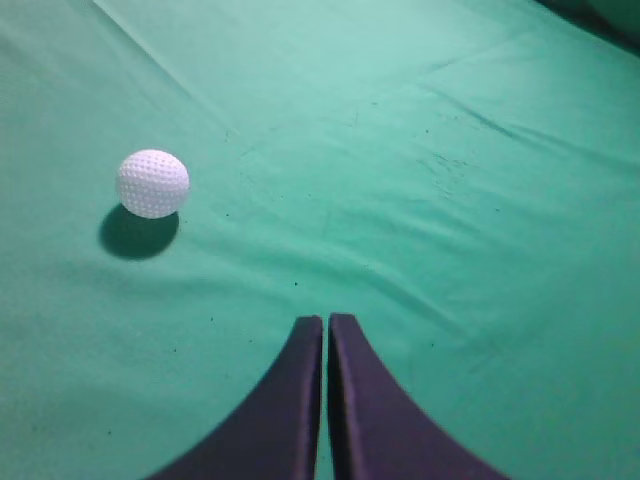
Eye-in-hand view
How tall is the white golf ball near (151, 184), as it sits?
around 3.9 cm
